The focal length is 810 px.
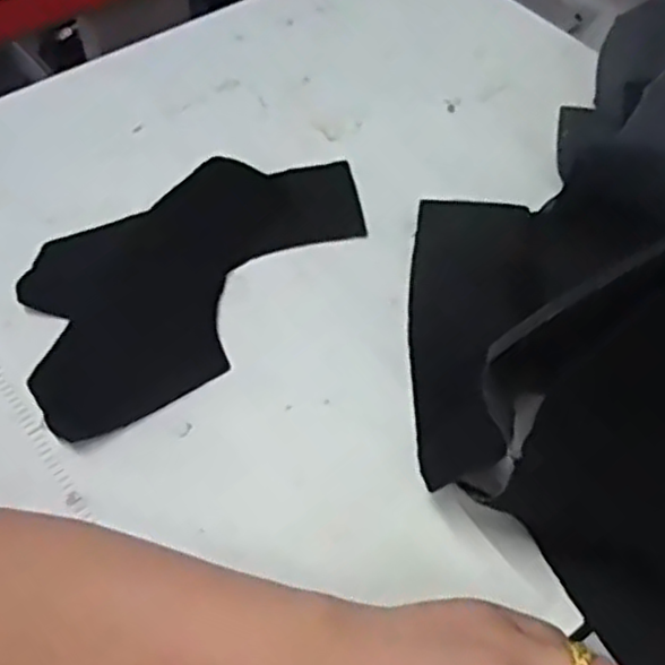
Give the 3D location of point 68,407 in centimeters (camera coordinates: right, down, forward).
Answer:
(-14.0, 4.0, 43.3)

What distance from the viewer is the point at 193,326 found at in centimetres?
46.7

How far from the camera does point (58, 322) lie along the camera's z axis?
46.7 centimetres

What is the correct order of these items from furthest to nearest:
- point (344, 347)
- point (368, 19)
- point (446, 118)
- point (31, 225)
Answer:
point (368, 19)
point (446, 118)
point (31, 225)
point (344, 347)

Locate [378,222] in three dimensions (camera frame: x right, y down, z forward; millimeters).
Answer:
(29, -71, 519)

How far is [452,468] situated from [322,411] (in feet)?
0.297

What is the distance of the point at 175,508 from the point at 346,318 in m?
0.146

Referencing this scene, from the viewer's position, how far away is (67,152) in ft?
1.814

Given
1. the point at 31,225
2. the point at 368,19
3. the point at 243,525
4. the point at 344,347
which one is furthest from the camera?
the point at 368,19

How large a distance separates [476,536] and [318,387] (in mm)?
114

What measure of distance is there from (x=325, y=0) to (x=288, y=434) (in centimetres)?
39.4

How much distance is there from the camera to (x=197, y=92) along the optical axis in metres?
0.596

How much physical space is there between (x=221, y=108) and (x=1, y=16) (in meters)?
0.225

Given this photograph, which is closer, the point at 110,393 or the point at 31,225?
the point at 110,393

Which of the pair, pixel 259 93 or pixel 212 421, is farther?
pixel 259 93

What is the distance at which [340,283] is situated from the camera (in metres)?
0.491

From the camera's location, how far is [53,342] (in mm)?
461

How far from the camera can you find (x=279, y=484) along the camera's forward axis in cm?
41.5

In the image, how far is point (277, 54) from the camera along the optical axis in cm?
62.3

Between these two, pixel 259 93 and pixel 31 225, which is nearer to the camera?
pixel 31 225

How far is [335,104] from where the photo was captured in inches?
23.30

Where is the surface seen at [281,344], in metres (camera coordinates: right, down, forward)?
(-0.029, 0.007, 0.465)

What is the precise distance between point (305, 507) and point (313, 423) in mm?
47
